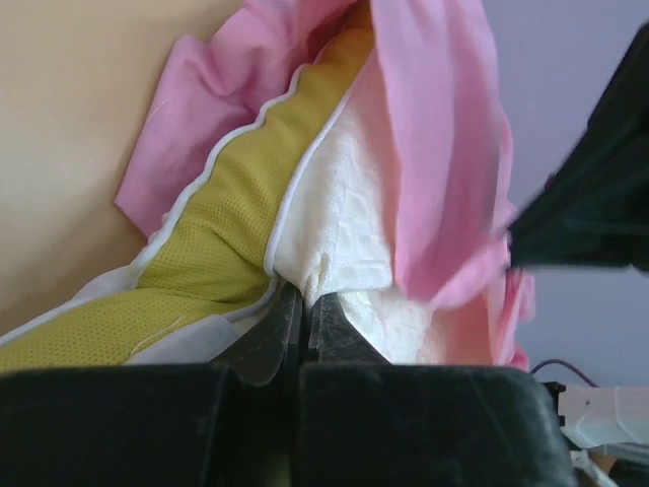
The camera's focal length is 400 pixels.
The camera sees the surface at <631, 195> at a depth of 17.5 cm.
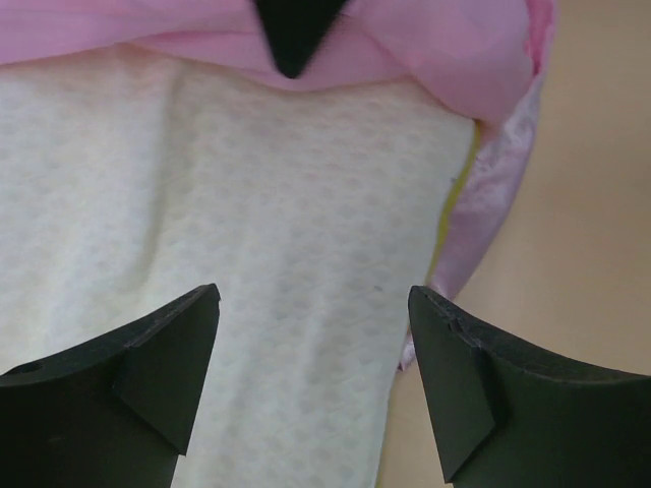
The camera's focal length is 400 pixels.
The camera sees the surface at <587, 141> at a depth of 29.5 cm.
